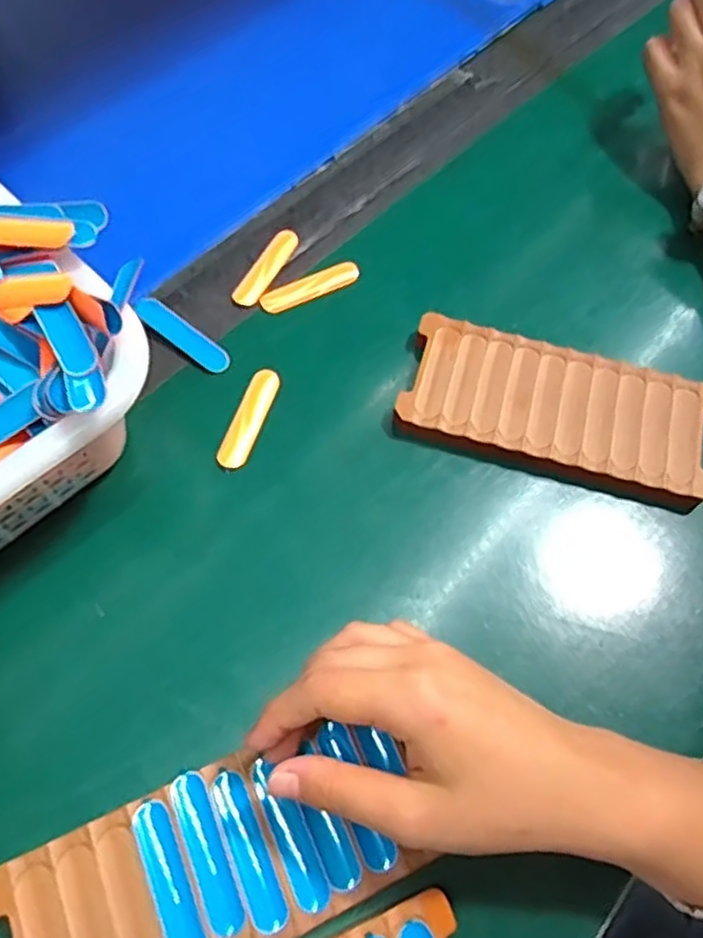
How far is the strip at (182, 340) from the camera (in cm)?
39.8
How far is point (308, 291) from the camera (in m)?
0.42
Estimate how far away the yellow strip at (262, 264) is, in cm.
42.5
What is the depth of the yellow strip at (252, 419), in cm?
38.0
